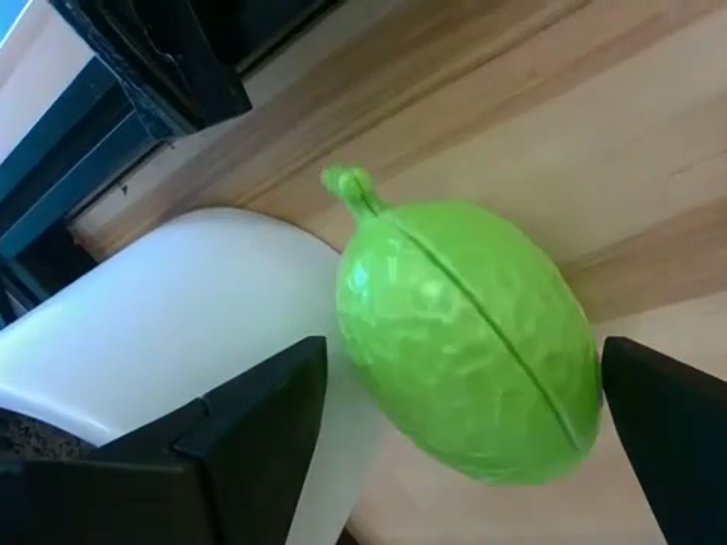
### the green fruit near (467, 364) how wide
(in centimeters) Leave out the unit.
5.0

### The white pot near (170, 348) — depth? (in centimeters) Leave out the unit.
9.9

